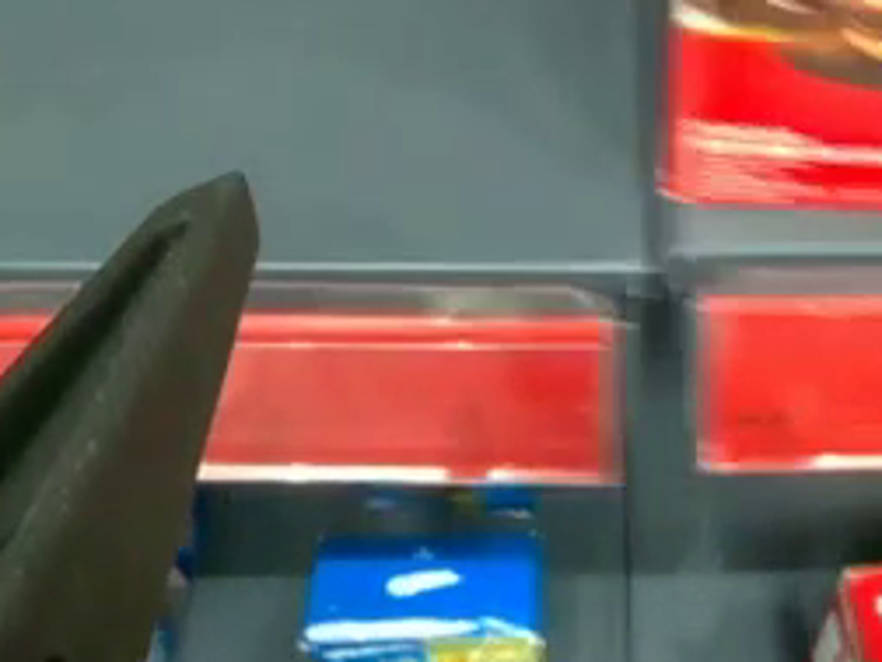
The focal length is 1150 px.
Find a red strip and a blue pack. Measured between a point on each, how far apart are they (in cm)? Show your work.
Red strip: at (862, 380), depth ≈ 23.4 cm
Blue pack: at (421, 635), depth ≈ 47.0 cm
Difference in the image plane ≈ 18.5 cm
Depth difference = 47.0 − 23.4 = 23.6 cm
Straight-line distance = √(difference in the image plane² + depth difference²) = √(18.5² + 23.6²) = 30.0 cm
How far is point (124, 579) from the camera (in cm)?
9.0
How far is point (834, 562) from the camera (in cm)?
61.1
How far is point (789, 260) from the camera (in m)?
0.232
